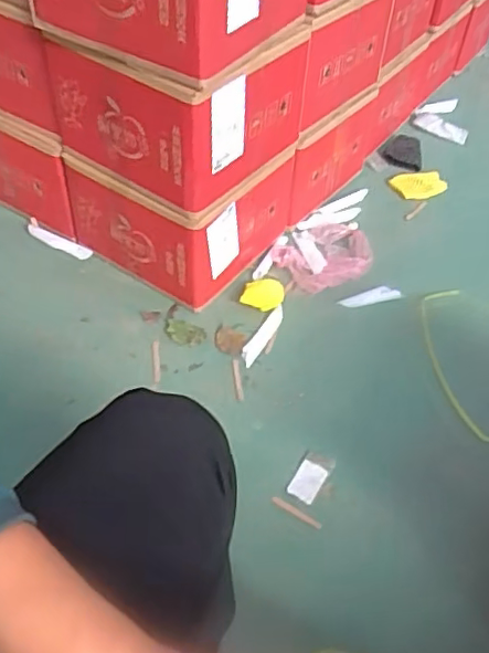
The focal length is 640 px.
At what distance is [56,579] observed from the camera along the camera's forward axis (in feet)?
1.126

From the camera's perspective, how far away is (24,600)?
33.2cm

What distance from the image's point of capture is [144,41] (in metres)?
0.845

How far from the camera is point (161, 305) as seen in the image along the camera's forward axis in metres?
1.162

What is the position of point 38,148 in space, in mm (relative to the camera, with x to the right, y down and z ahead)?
(-365, -315, 1162)

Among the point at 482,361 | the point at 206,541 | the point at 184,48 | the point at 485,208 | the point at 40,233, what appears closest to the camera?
the point at 206,541

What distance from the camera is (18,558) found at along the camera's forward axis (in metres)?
0.347

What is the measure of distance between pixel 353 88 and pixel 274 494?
2.526ft

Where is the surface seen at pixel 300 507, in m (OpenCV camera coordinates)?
(0.081, 0.259, 0.919)

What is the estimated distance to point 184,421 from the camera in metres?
0.515

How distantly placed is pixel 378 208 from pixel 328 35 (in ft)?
1.378

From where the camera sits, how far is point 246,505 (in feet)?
3.006

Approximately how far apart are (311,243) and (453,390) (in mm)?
402

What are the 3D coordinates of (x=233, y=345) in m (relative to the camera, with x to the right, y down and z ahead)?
(-0.018, 0.033, 1.113)

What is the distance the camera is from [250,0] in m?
0.831

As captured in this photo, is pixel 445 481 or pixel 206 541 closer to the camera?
pixel 206 541

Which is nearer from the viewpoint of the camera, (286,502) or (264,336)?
(286,502)

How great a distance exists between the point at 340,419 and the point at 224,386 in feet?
0.639

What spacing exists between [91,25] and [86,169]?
0.270 metres

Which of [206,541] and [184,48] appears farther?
[184,48]

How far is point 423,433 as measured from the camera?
39.69 inches

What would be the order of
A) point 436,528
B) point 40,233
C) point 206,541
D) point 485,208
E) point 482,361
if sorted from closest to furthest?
point 206,541, point 436,528, point 482,361, point 40,233, point 485,208

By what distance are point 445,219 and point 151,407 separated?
1.042 m
